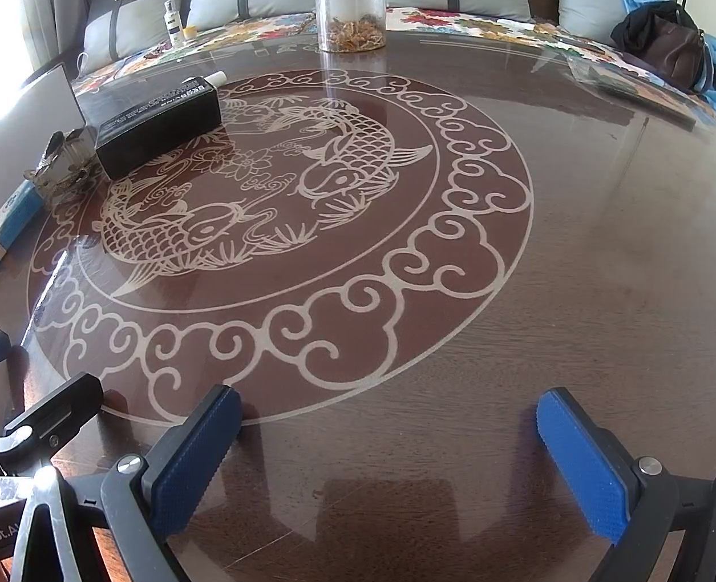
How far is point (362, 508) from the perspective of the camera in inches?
3.70

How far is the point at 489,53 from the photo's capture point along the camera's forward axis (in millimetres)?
333

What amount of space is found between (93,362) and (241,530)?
0.104 metres

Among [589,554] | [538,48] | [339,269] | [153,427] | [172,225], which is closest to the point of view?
[589,554]

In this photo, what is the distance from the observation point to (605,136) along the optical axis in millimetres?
215

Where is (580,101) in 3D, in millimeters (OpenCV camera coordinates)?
(213, -186, 255)

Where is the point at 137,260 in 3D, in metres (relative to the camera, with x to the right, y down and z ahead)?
(-0.120, -0.016, 0.163)

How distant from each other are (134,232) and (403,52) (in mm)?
332

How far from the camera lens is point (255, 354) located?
5.04 inches

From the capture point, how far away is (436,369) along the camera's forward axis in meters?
0.120

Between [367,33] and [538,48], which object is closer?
[367,33]

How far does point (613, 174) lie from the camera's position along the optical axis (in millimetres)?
184

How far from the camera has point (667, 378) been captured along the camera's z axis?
103mm

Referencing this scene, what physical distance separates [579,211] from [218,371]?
0.637ft

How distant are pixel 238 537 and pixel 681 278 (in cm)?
23.7

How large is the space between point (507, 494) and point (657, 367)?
0.088m

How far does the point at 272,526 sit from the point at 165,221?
0.166 metres

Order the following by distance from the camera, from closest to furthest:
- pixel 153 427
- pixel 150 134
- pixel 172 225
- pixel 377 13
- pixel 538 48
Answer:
1. pixel 153 427
2. pixel 172 225
3. pixel 150 134
4. pixel 377 13
5. pixel 538 48

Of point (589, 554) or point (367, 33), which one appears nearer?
point (589, 554)

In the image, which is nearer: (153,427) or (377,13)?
(153,427)

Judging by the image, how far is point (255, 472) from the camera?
102mm

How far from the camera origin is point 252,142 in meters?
0.219

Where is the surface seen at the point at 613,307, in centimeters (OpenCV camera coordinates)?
(11.3, 0.8, 12.7)
